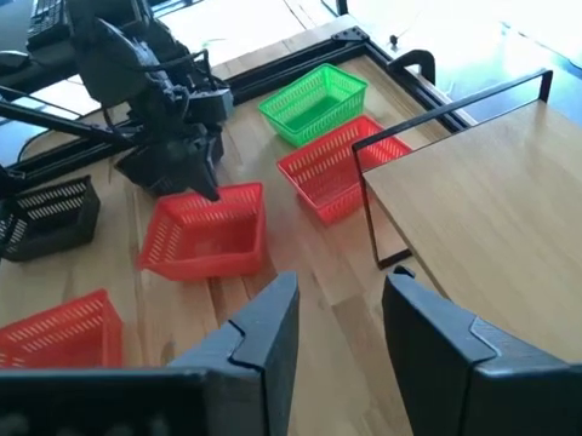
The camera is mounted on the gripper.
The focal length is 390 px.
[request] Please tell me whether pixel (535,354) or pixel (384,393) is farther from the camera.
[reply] Pixel (384,393)
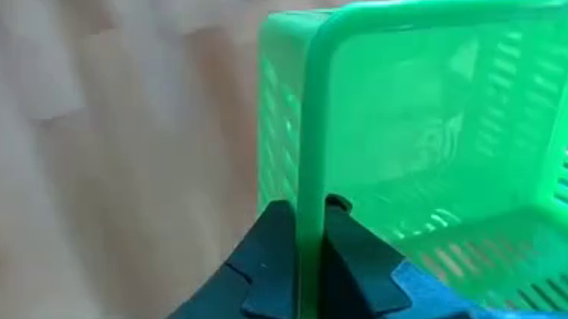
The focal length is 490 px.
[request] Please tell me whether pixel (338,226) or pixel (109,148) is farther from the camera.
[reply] Pixel (109,148)
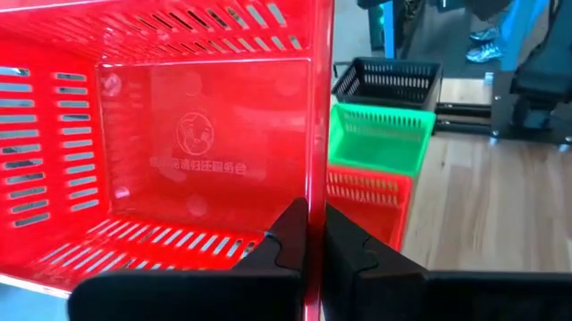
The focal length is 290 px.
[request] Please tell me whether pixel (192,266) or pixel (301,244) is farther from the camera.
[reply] Pixel (192,266)
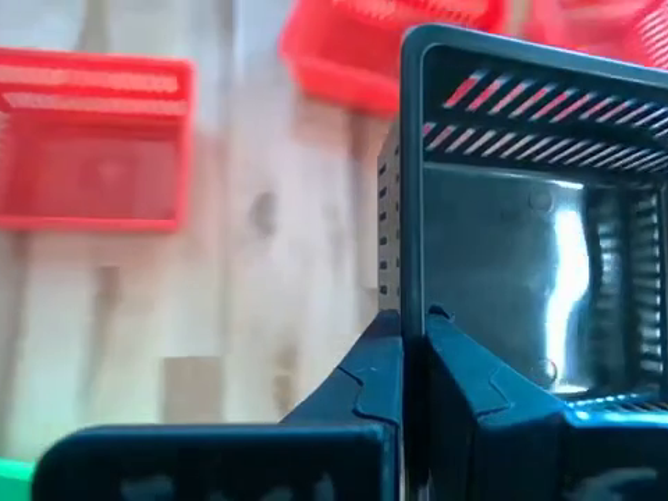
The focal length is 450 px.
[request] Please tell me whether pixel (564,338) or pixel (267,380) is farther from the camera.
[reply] Pixel (267,380)
